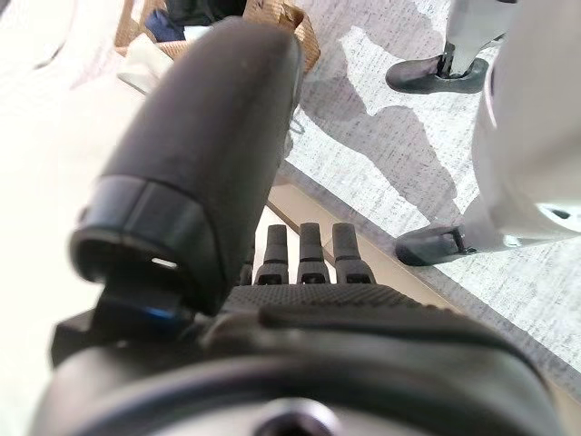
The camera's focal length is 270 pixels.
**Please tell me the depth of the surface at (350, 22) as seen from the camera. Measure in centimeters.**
73.3 cm

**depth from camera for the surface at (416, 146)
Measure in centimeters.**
59.6 cm

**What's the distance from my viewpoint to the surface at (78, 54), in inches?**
56.9 in

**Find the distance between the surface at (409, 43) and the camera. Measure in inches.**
26.3 in

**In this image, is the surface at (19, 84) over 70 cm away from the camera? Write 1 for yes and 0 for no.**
1

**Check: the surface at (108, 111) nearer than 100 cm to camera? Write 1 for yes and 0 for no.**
1

